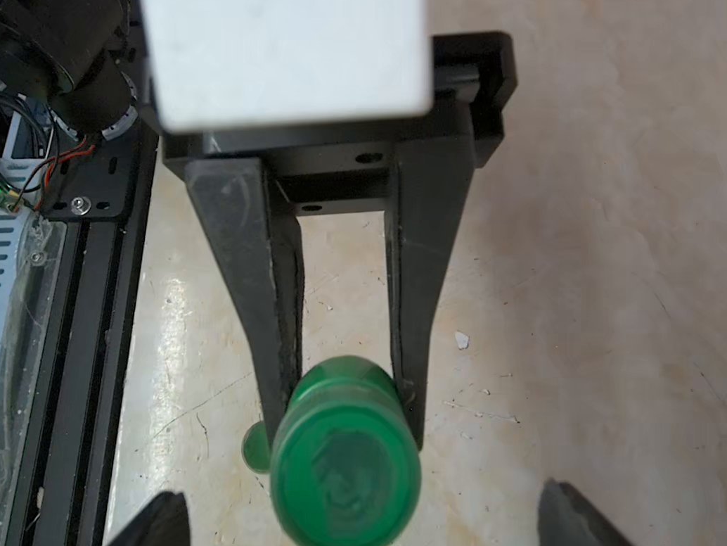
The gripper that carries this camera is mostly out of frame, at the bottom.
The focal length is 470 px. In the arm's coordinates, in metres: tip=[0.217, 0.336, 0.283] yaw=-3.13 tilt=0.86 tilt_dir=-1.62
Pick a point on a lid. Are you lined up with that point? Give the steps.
Lid: pixel (343, 460)
Going straight down, the gripper lands at: (362, 510)
Gap right in the image ~ -0.004 m
Gap up in the image ~ 0.010 m
Image right, in the arm's axes = (cos(yaw), sin(yaw)) = (cos(-3.13), sin(-3.13)) = (-1.000, -0.012)
Image up, in the arm's axes = (-sin(yaw), cos(yaw)) = (0.012, -1.000)
Move = gap right * image right + gap up * image up = -0.004 * (-1.000, -0.012) + 0.010 * (0.012, -1.000) = (0.004, -0.010) m
New position = tip + move = (0.217, 0.336) + (0.004, -0.010) = (0.221, 0.326) m
Distance to move = sqrt(0.004**2 + (-0.010)**2) = 0.011 m
Lined up (within 0.02 m)? 0.011 < 0.02, so yes
